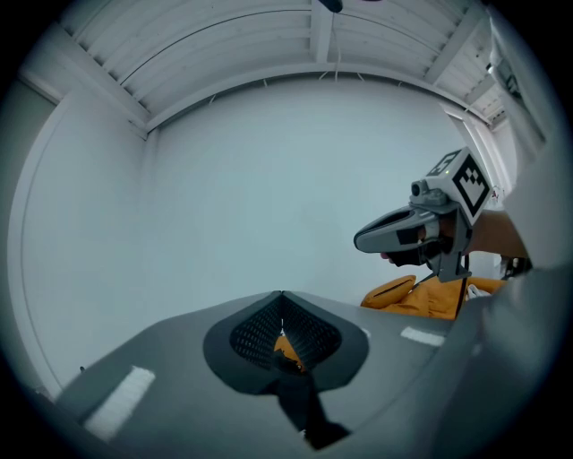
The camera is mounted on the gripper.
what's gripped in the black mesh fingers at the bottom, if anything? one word Nothing
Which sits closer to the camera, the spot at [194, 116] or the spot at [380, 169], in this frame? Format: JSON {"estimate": "spot at [380, 169]"}
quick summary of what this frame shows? A fisheye view over a grey surface in a white-walled room, with black mesh gripper fingers in front and a hand on the right holding a grey device topped with a marker cube, near something padded and orange-brown.
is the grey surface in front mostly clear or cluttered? mostly clear
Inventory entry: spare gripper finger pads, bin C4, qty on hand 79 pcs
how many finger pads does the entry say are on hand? 79 pcs
